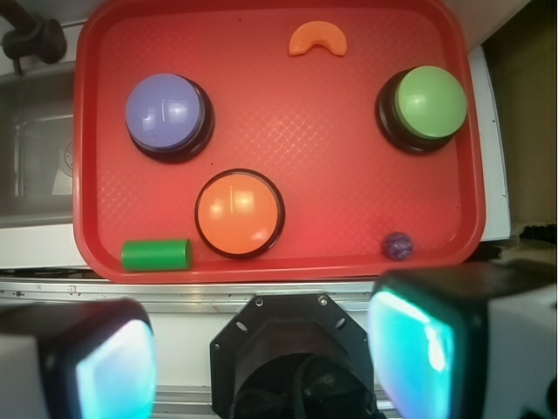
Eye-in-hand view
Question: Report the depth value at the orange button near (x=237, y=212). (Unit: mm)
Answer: I'd say 256 mm.

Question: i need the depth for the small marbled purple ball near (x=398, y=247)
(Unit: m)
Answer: Around 0.266 m.

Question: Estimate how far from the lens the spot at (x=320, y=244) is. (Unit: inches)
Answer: The camera is 11.4 in from the spot at (x=320, y=244).

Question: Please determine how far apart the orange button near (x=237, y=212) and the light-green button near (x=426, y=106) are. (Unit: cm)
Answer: roughly 20.3 cm

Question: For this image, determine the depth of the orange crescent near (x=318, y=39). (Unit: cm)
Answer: Roughly 28.9 cm from the viewpoint.

